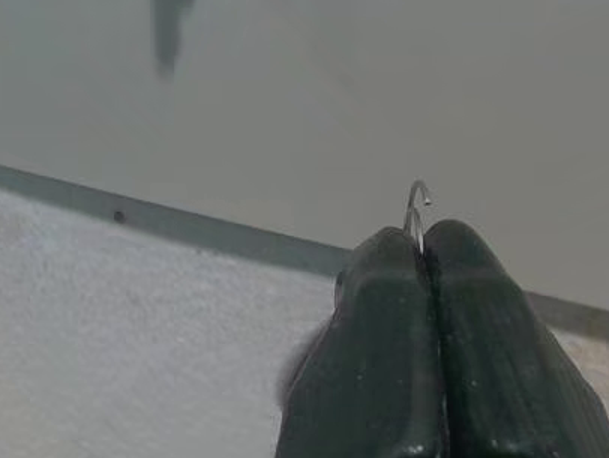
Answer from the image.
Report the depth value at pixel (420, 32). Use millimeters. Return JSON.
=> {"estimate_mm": 134}
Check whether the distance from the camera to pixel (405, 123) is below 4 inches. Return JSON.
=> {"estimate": false}
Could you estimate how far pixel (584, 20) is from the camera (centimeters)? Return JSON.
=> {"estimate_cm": 11.8}
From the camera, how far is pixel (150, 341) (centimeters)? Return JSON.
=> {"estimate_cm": 22.1}
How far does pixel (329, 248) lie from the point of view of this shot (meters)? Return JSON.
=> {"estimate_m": 0.170}
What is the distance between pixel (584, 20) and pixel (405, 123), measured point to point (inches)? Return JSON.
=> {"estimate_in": 1.8}
